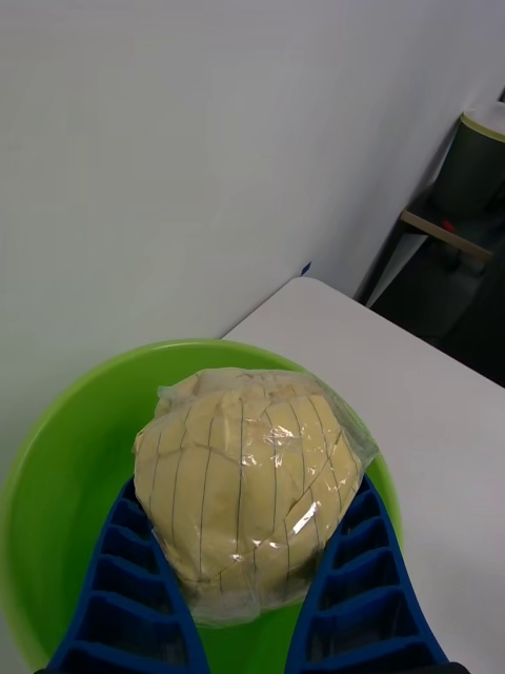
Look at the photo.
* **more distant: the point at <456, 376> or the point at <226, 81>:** the point at <456, 376>
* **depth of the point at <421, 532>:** 41.5cm
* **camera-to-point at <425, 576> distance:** 38.7cm
